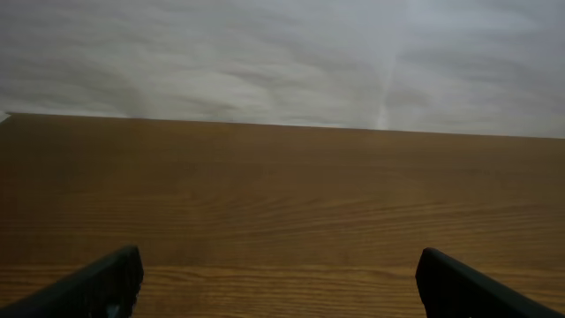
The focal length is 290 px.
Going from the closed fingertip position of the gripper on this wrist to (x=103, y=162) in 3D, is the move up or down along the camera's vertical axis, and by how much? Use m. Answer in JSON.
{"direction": "up", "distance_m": 0.030}

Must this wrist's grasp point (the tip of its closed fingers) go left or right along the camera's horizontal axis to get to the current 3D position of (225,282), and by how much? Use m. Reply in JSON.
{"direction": "left", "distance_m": 0.052}

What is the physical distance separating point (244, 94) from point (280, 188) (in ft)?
0.857

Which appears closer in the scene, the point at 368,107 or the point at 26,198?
the point at 26,198

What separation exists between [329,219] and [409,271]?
11.1cm

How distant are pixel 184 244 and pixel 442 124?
0.619 metres

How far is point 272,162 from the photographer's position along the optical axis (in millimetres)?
505

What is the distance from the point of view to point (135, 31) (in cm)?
53.7

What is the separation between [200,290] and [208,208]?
125mm

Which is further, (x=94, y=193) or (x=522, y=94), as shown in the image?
(x=522, y=94)

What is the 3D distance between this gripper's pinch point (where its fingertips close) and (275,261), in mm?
236

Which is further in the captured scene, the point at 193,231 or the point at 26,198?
the point at 26,198

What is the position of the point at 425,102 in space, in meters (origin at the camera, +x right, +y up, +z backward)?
(0.330, 0.126, -0.631)

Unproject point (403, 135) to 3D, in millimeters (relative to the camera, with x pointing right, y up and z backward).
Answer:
(287, 54, -642)

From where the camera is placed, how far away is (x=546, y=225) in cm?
39.8

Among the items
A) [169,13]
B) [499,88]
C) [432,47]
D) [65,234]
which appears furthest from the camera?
[499,88]

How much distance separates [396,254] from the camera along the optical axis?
336 mm

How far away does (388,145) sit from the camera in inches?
23.26

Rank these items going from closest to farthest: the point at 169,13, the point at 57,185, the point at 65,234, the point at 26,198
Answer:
1. the point at 65,234
2. the point at 26,198
3. the point at 57,185
4. the point at 169,13

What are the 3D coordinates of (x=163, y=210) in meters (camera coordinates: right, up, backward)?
(-0.149, -0.068, -0.379)

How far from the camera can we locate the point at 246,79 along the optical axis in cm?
59.4

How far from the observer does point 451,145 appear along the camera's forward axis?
61.0 centimetres

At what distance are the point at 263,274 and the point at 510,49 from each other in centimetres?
66.0

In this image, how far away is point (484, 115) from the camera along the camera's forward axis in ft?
2.133

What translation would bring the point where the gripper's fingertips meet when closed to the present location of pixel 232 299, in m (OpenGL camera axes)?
(-0.043, -0.100, -0.180)

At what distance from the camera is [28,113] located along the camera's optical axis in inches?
24.16

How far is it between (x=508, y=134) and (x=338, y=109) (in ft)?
1.382
